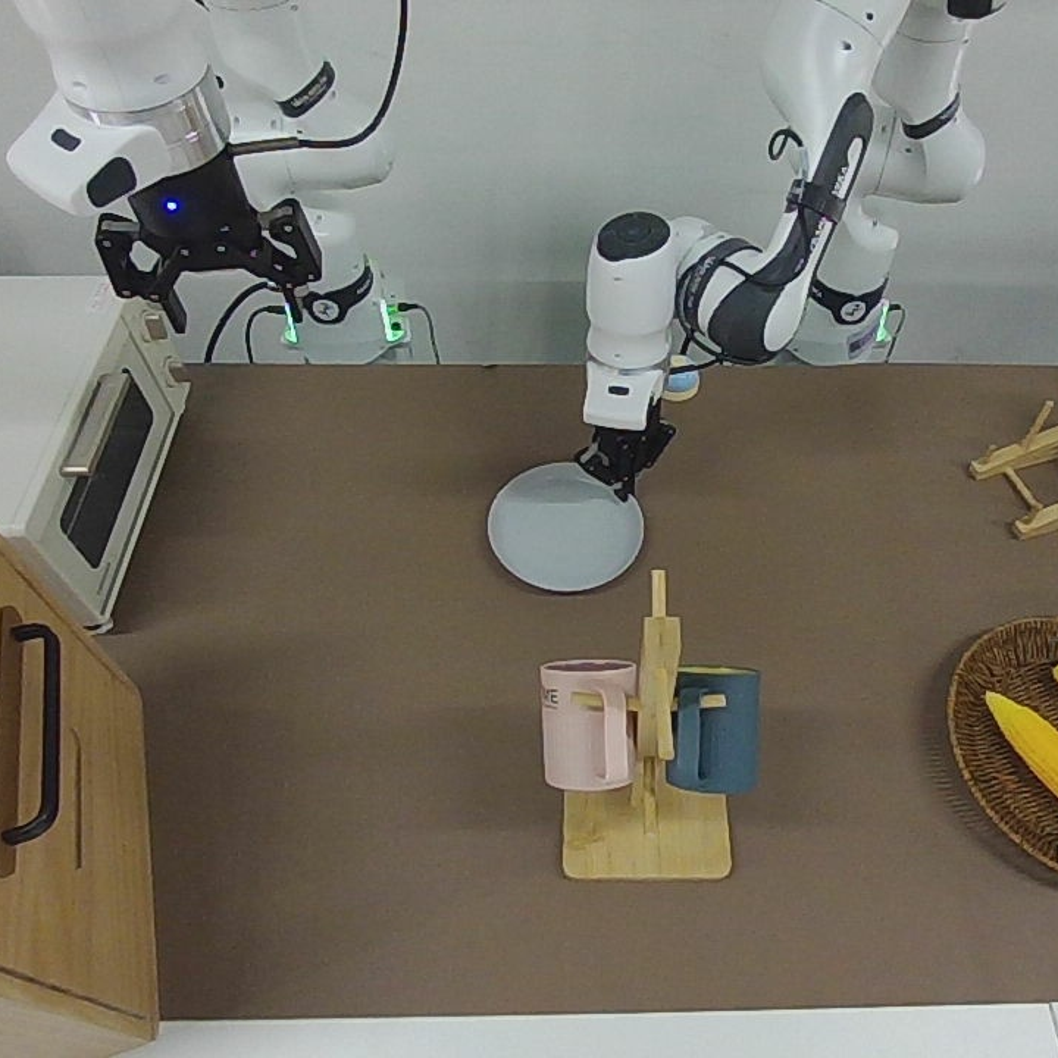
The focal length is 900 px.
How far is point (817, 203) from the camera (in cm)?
83.1
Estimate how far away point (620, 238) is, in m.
0.838
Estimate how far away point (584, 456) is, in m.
1.024
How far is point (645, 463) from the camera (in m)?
1.075
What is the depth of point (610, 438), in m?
1.007
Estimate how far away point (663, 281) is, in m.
0.850
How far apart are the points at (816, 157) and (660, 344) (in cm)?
22.3
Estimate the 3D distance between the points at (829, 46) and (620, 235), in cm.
24.8
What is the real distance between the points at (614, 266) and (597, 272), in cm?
2.3
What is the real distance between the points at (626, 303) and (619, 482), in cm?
27.6
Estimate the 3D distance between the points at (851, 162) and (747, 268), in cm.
13.3
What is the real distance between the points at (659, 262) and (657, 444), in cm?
27.2
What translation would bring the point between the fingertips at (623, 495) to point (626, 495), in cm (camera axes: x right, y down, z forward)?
0.3, 0.0, -0.5
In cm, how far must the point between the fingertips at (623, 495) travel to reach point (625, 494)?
1.8
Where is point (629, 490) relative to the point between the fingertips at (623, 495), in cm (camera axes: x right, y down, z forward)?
0.7, -0.6, -1.9
